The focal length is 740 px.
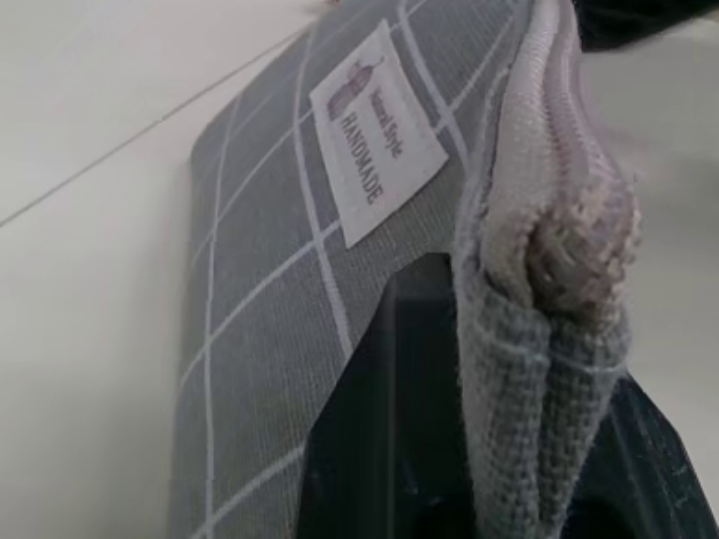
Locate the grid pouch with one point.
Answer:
(359,305)

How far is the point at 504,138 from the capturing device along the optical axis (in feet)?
0.24

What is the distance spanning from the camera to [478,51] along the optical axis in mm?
138

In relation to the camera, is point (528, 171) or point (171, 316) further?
point (171, 316)

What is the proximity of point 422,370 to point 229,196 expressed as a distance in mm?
147

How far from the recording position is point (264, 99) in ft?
0.72

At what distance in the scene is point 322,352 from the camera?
5.10 inches

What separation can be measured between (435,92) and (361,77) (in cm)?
3.5

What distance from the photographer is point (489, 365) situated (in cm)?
5.8

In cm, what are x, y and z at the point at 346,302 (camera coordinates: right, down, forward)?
(-0.2, 0.6, 13.1)

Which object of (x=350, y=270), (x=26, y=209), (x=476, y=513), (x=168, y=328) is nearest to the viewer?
(x=476, y=513)

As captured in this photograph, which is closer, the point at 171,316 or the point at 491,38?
the point at 491,38

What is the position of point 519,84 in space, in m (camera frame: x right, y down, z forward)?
(0.019, -0.022, 0.085)

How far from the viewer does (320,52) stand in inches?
7.94

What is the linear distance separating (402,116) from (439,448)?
0.10 meters

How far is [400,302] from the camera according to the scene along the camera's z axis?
7.5 centimetres

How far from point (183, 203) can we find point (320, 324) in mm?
137

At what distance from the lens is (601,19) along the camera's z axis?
0.627 feet
